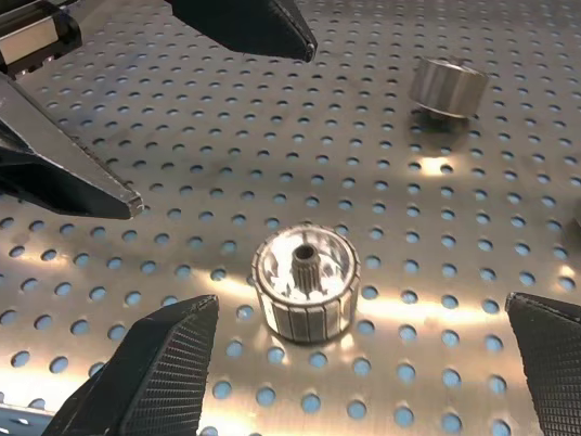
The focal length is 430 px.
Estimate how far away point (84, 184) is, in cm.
9.1
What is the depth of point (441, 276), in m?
0.192
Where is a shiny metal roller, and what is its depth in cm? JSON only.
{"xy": [306, 268], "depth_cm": 15.3}
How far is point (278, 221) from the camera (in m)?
0.213
